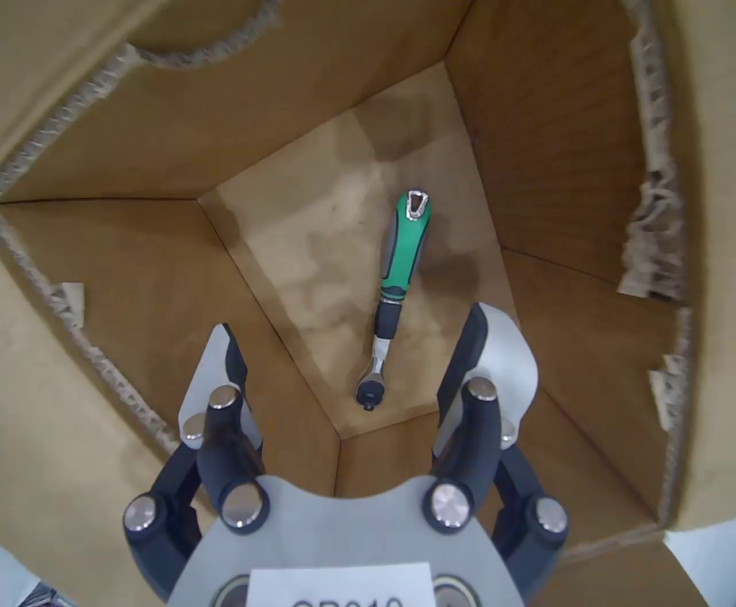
depth reading for the spot at pixel column 352, row 436: 31.0 centimeters
nearer of the spot at pixel column 125, row 396 and the spot at pixel column 613, row 534: the spot at pixel column 125, row 396
farther from lens, the spot at pixel column 547, row 483 or the spot at pixel column 349, row 373: the spot at pixel column 349, row 373
distance camera to the spot at pixel column 242, row 173: 22.3 centimeters
camera-to-spot at pixel column 449, row 241 distance: 23.4 centimeters
